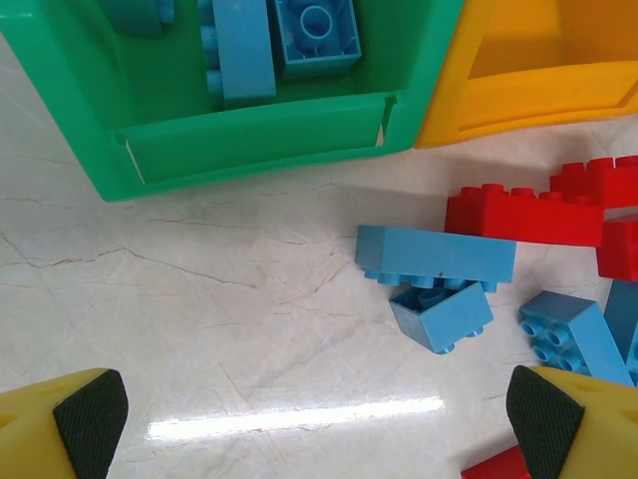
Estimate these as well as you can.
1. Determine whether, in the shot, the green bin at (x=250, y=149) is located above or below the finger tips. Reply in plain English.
The green bin at (x=250, y=149) appears above the finger tips in the shot.
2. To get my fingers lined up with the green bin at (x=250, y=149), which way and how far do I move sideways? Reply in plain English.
Probably 22 mm to the left.
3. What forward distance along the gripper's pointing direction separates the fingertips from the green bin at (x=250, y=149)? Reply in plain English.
Approx. 69 mm.
